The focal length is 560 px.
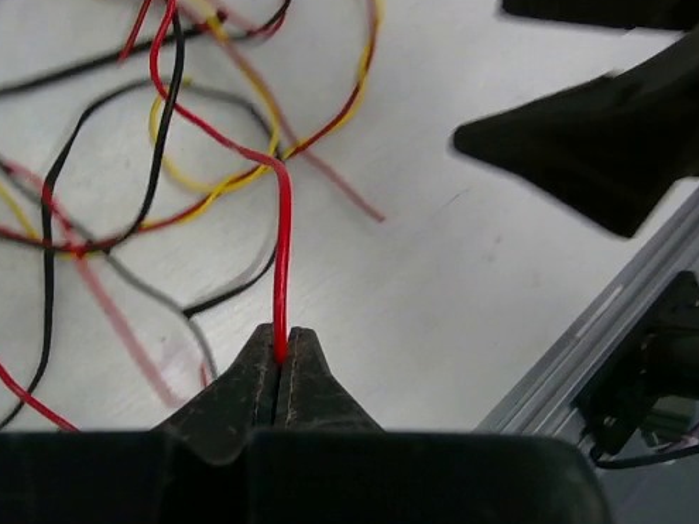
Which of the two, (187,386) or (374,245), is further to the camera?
(374,245)

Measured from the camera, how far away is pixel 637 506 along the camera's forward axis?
0.534 m

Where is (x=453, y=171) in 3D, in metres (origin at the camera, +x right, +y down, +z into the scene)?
(0.077, -0.067, 0.421)

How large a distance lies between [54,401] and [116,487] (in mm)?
287

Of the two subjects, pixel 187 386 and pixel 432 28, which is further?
pixel 432 28

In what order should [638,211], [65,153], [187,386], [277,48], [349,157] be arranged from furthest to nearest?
[349,157] → [277,48] → [187,386] → [65,153] → [638,211]

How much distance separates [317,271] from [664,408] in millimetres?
392

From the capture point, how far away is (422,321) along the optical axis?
0.403 m

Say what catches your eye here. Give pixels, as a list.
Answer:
- red cable (280,252)

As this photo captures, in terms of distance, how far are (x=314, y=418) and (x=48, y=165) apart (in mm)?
256

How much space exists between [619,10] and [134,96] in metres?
0.243

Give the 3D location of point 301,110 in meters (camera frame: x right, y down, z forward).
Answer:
(-0.031, -0.096, 0.355)

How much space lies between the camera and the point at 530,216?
18.19 inches

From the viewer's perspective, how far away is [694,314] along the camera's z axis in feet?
1.868

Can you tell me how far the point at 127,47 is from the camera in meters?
0.298

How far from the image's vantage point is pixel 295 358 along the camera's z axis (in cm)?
11.6

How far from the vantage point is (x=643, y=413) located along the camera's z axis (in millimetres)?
528

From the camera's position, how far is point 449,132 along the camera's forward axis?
419mm
